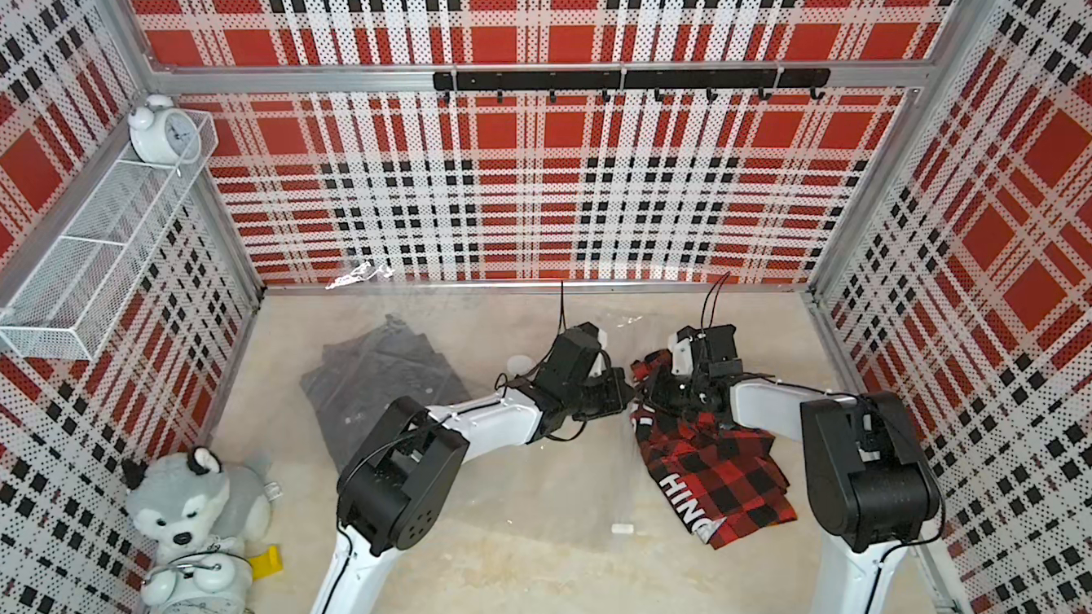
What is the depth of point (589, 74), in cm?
90.0
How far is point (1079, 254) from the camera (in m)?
0.707
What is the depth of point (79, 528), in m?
0.778
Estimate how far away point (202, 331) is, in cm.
109.7
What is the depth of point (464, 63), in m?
0.914
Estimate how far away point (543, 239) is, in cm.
121.8
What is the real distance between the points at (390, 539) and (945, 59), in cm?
101.9
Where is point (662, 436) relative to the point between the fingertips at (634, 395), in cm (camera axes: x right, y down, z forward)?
4.7, 6.7, 0.2
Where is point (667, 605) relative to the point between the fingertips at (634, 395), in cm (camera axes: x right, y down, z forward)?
2.0, 28.5, -13.7
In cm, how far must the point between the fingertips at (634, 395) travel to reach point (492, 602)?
38.7
